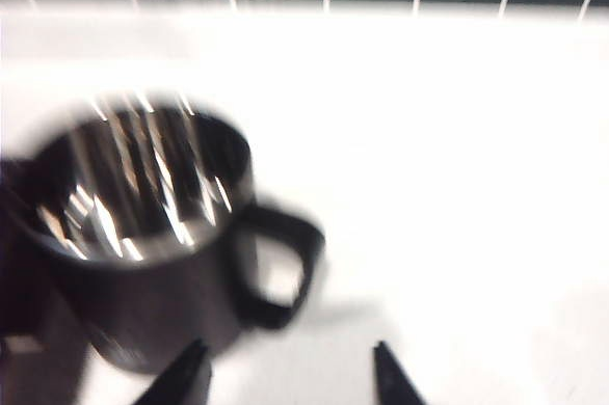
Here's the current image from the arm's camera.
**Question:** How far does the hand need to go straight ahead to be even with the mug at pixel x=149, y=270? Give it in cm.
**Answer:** 5.3

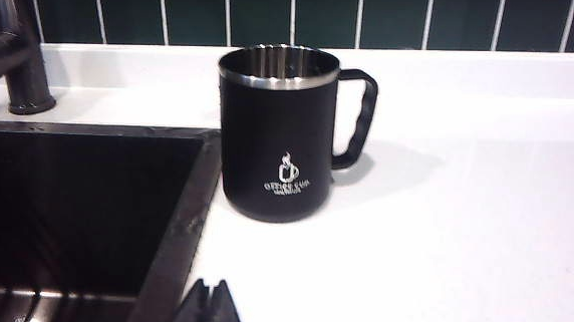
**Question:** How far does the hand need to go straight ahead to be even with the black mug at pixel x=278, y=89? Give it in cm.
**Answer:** 18.9

